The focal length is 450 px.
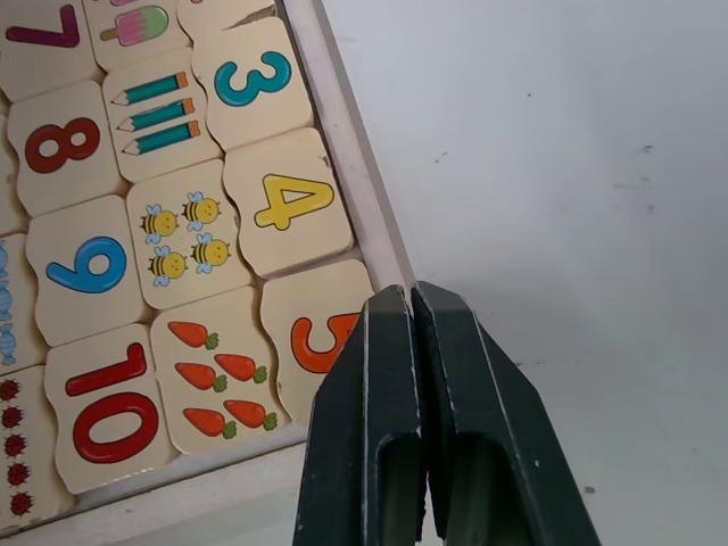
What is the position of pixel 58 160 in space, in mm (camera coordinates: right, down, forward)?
(-84, -30, 121)

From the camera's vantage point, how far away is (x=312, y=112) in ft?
0.387

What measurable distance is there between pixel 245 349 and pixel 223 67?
7.7cm

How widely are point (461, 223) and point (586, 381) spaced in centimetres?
4.9

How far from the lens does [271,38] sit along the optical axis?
0.123 meters

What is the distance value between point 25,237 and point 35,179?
0.053 feet

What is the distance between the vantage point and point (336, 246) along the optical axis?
0.111 metres

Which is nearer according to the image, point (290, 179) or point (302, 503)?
point (302, 503)

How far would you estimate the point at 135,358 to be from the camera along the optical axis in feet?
0.358

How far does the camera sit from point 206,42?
0.408ft

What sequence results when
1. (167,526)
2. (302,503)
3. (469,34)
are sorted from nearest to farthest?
(302,503)
(167,526)
(469,34)

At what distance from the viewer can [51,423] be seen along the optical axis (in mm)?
108

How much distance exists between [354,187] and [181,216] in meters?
0.045

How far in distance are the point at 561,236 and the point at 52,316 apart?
0.131m

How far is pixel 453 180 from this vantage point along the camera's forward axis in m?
0.118

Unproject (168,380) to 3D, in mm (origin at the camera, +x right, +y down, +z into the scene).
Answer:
(-47, 26, 108)

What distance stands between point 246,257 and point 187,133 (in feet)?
0.130

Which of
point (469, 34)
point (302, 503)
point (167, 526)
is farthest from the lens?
point (469, 34)

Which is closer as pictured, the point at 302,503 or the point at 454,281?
the point at 302,503

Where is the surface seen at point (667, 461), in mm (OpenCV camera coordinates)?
(70, 44, 102)

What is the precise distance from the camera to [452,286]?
113 mm

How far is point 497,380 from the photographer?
67 millimetres
